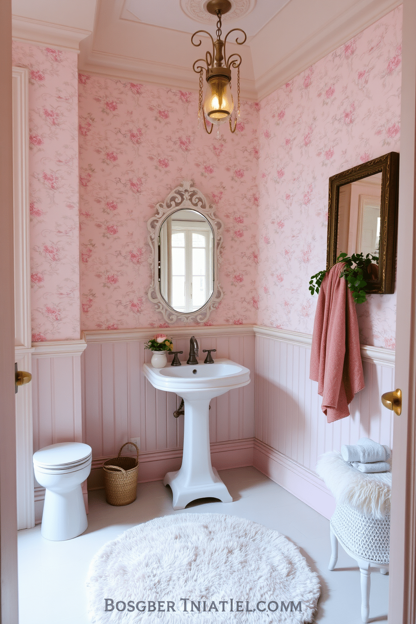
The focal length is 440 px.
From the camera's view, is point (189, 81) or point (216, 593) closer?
point (216, 593)

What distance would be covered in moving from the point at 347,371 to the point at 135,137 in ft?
6.60

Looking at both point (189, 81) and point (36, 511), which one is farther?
point (189, 81)

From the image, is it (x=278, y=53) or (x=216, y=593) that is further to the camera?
(x=278, y=53)

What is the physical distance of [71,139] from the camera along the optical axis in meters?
2.46

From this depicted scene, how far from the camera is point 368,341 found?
2.24 meters

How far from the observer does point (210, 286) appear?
124 inches

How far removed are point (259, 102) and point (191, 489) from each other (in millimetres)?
2746

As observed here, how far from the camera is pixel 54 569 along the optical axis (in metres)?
2.09

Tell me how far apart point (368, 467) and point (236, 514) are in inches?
41.6

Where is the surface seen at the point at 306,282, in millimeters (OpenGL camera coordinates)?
(619, 185, -2730)

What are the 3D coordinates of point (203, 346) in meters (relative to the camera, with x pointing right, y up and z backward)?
(-0.03, -0.25, -3.18)

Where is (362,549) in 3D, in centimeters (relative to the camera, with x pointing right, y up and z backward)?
(63, -96, -176)

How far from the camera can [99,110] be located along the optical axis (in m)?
2.81

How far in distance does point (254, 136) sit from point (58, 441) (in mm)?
2497

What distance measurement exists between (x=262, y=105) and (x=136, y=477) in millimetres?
2726

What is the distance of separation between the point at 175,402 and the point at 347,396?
4.29 ft

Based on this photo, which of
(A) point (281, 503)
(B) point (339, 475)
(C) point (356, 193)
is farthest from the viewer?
(A) point (281, 503)

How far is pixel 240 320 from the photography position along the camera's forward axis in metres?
3.31

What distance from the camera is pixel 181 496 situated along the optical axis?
2.69m

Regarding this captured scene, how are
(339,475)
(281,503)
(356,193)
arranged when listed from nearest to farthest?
(339,475) → (356,193) → (281,503)

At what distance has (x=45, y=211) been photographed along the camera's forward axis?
2449 millimetres

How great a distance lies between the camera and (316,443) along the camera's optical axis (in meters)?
2.66
